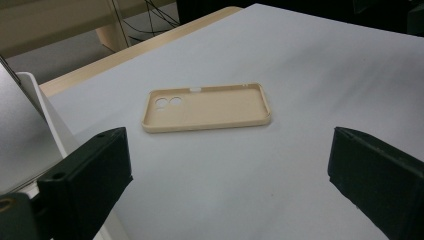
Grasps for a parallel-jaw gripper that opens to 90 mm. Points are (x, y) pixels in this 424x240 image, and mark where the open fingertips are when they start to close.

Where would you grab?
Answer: [[194, 100], [195, 81]]

